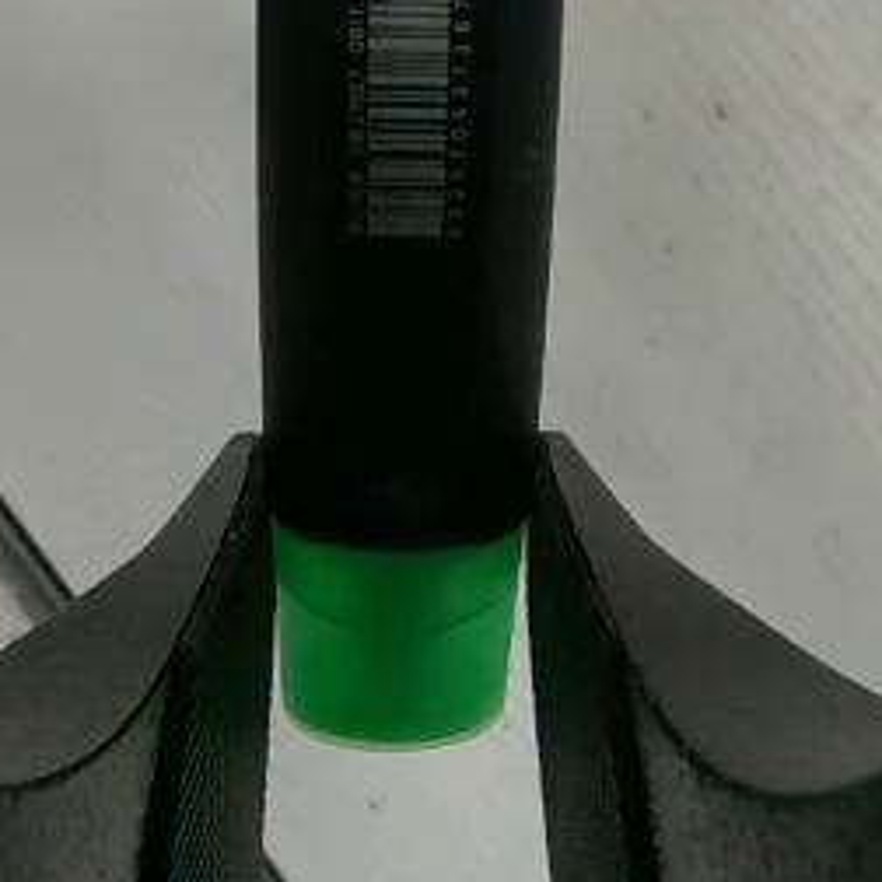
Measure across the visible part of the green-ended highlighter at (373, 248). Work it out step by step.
True span ≈ 2.5 cm
Edge pixels: (264, 248), (547, 248)
Span in pixels = 547 − 264 = 283 px
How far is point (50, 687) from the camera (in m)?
0.081
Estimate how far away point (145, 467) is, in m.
0.321
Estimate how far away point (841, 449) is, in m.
0.297
